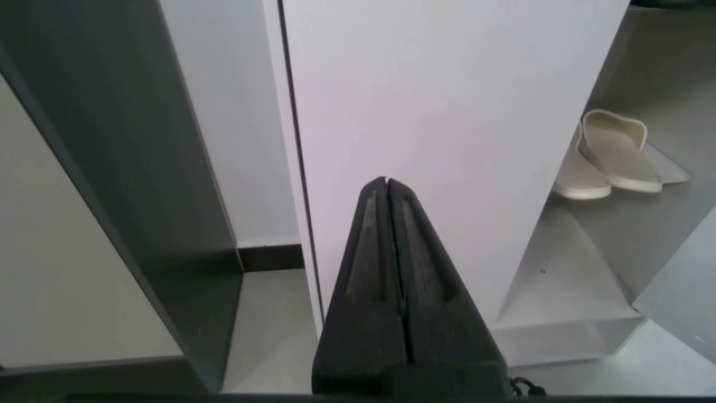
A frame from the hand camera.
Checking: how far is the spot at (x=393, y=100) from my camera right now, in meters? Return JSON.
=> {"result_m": 0.282}
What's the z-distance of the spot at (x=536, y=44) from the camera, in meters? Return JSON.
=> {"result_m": 0.265}
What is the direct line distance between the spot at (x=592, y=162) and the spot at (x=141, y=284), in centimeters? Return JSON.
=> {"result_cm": 54.3}
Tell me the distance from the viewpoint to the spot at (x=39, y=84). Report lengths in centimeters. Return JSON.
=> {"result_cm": 26.1}
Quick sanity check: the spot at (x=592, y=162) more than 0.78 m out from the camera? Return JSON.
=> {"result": false}
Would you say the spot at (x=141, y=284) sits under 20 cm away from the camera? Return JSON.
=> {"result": false}
